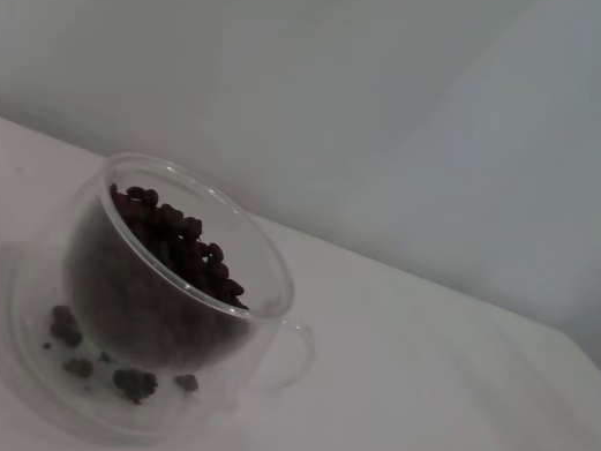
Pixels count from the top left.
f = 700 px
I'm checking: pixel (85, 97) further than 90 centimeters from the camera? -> No
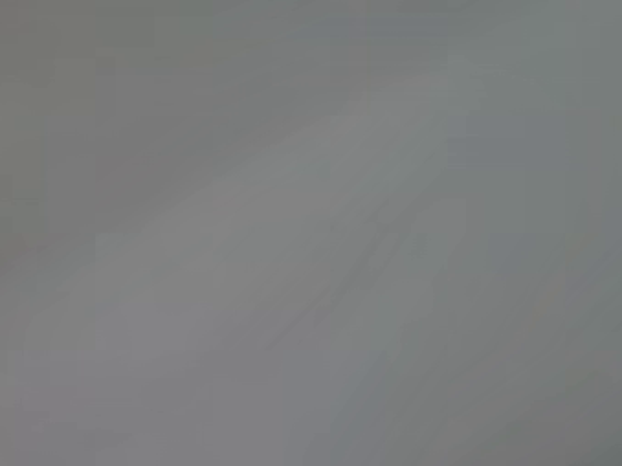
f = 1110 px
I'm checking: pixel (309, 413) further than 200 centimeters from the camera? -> No
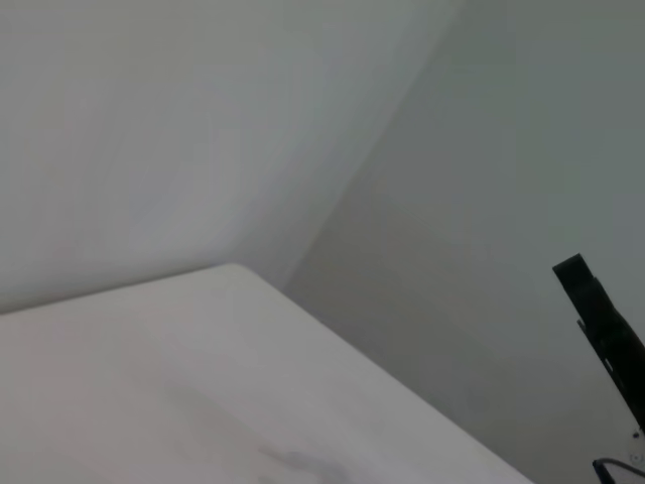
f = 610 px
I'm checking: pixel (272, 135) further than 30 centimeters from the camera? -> Yes
